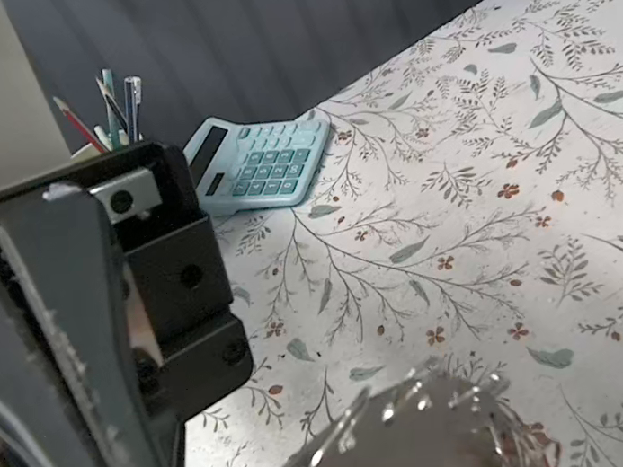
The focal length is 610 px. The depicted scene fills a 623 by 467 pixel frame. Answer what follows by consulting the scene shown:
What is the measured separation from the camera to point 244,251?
1.848 feet

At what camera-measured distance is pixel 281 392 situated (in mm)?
429

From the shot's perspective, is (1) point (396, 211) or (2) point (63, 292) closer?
(2) point (63, 292)

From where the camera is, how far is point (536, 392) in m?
0.343

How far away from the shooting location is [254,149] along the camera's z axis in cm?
63.8

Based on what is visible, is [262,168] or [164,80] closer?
[262,168]

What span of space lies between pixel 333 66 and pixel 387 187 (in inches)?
10.80

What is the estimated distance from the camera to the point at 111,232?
0.137 meters

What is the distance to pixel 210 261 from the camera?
0.589 feet

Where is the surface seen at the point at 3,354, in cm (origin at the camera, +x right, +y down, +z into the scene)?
(-5.3, 2.0, 11.0)

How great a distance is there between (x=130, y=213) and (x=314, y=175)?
0.430 meters

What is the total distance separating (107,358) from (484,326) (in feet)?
1.053

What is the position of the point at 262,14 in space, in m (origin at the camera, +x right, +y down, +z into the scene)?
(-0.055, -0.233, 0.698)

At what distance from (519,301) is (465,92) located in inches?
10.29

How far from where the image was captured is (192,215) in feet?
0.574

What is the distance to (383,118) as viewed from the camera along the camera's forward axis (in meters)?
0.619

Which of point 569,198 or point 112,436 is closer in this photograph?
point 112,436

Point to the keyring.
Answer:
(393, 457)
